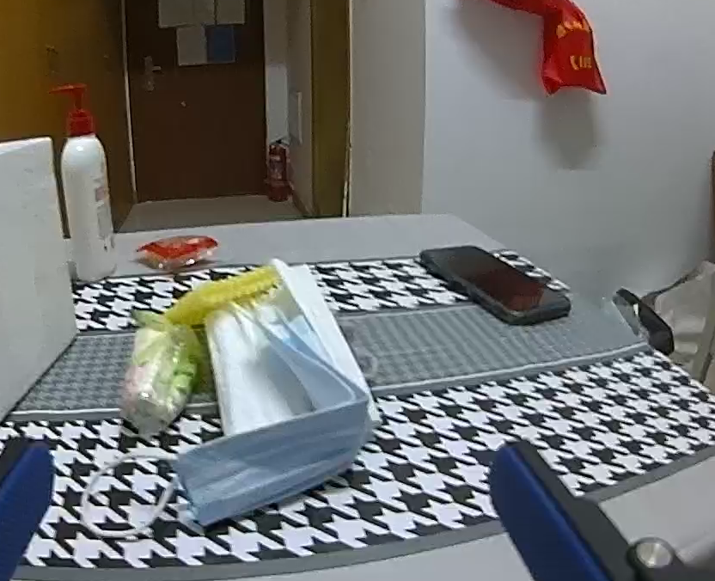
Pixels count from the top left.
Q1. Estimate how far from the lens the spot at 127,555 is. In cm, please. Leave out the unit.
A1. 19.9

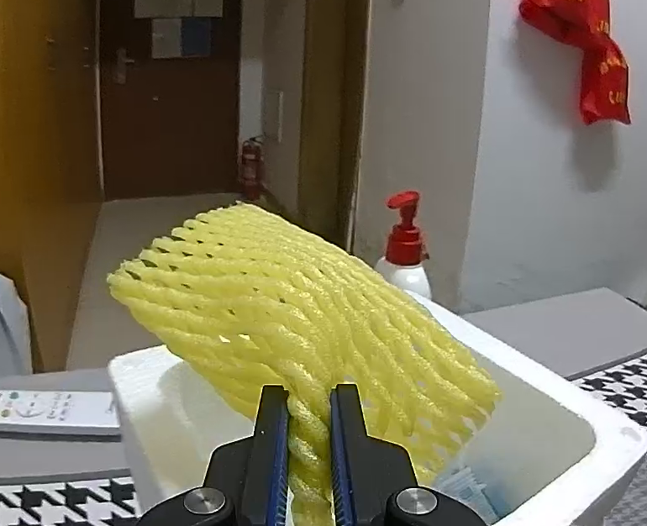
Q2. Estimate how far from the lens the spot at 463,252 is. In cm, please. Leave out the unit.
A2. 155.5

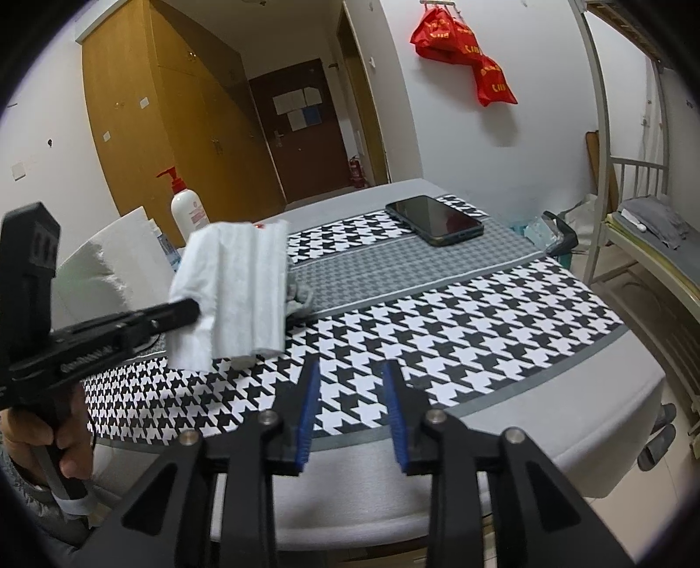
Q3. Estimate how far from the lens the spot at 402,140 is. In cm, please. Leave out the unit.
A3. 137.0

